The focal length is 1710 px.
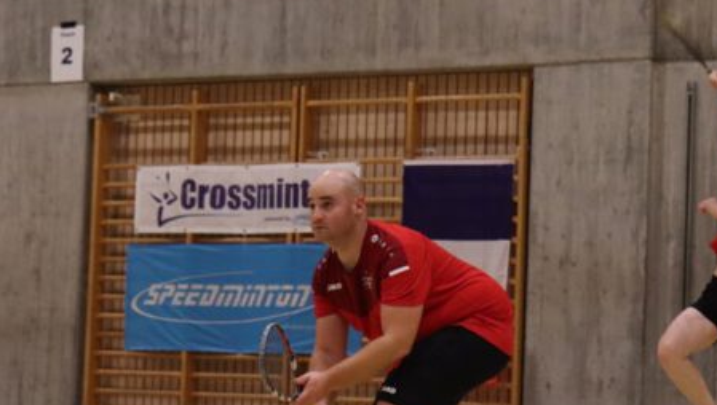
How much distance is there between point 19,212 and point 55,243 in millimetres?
556

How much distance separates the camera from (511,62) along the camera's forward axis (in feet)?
51.8

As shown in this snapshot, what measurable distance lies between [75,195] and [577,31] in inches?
224

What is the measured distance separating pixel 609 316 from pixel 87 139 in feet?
19.7

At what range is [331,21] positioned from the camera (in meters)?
16.7

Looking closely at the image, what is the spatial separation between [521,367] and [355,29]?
3656 millimetres

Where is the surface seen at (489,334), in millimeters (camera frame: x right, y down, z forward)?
(560, 564, 7304)

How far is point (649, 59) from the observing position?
15.1 meters

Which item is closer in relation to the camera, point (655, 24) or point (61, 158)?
point (655, 24)

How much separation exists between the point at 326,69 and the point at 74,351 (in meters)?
4.01

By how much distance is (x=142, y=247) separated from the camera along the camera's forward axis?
17.6 m

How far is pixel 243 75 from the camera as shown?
1721cm

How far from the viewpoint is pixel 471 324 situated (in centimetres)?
727

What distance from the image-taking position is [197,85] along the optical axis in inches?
697

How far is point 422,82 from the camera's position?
649 inches

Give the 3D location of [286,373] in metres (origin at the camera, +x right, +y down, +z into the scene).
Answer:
(-0.30, 0.71, 7.09)

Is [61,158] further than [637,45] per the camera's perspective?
Yes

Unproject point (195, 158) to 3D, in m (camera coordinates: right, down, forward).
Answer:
(-1.64, -0.44, 17.47)

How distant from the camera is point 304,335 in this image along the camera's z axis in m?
16.7

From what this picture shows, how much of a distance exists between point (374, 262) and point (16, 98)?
1207cm
